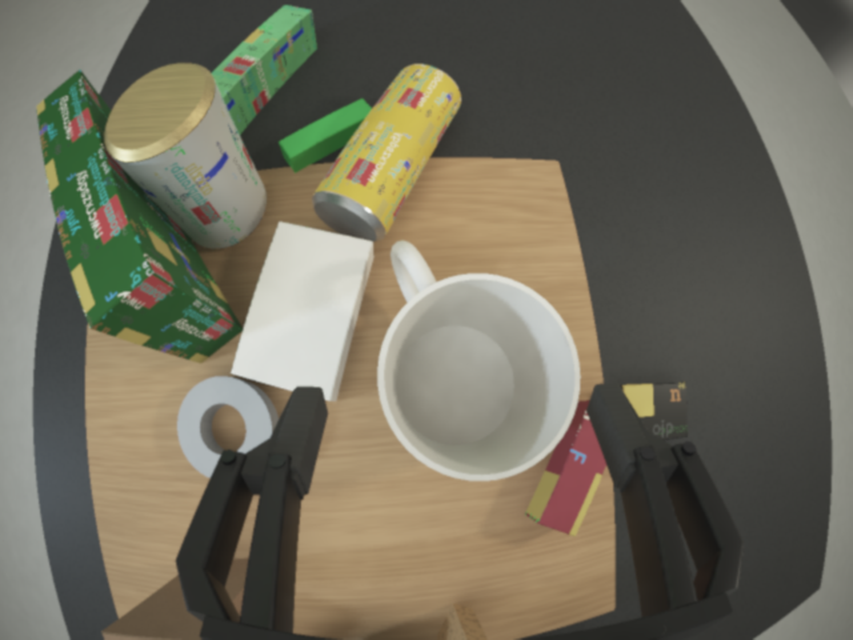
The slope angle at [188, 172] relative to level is 90°.
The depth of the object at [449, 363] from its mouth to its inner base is 7cm.
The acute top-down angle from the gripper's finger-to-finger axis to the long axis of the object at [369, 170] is 66°.
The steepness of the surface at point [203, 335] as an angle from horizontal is 90°.
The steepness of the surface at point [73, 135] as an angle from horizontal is 0°.
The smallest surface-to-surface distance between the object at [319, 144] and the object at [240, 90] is 5cm.
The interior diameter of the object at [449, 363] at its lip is 9cm.
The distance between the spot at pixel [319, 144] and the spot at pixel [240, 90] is 8cm.
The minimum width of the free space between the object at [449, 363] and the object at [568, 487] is 4cm.
